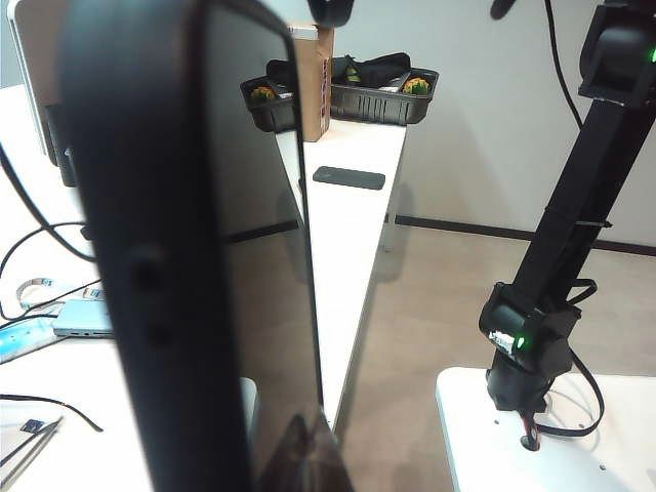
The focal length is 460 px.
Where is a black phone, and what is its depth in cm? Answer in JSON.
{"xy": [329, 174], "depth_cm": 109.8}
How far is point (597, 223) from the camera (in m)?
0.407
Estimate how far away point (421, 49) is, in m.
1.949
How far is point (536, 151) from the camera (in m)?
2.089
